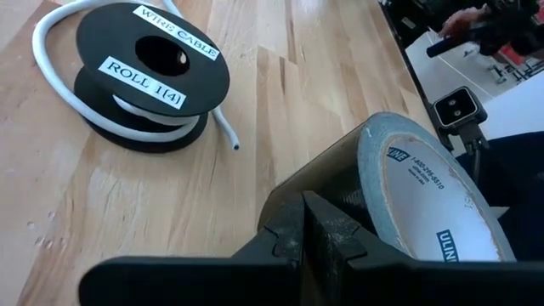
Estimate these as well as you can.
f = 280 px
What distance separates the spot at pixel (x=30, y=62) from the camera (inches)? Approx. 5.2 inches
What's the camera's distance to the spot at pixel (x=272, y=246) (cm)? Approx. 6.3 centimeters
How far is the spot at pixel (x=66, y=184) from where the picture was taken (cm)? Approx. 11.6 centimeters
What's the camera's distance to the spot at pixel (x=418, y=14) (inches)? Approx. 21.3 inches
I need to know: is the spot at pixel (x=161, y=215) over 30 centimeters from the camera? No
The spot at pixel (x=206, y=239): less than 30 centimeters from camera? Yes
